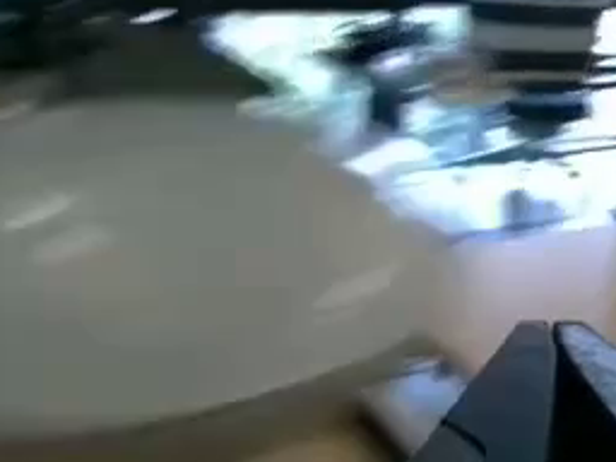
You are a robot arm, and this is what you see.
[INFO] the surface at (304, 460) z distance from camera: 568 mm
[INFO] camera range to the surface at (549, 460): 66 mm
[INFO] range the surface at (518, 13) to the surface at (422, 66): 306 mm
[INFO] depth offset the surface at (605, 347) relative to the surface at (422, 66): -2016 mm
